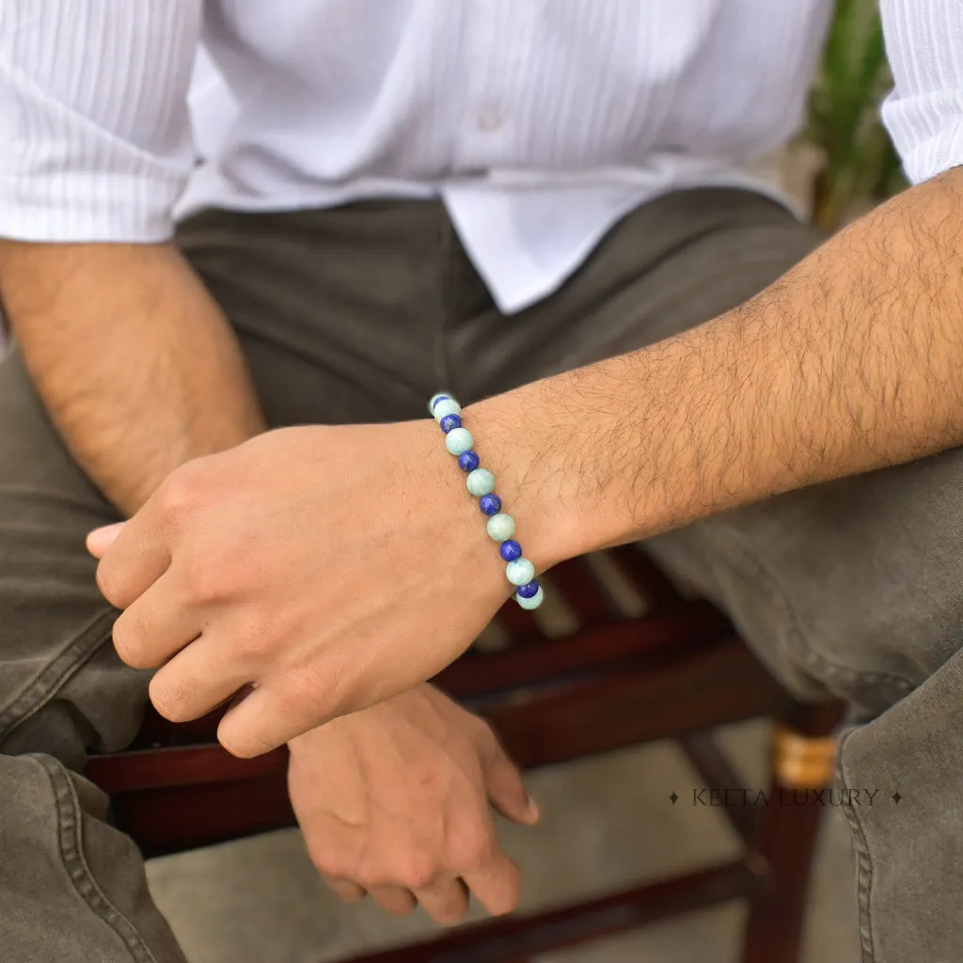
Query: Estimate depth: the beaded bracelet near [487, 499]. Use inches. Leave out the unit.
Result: 18.2
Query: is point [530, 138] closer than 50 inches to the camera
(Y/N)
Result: Y
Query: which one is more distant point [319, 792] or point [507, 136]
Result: point [507, 136]
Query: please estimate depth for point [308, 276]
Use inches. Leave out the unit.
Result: 24.8
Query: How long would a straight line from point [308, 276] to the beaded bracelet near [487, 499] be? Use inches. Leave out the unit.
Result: 8.2
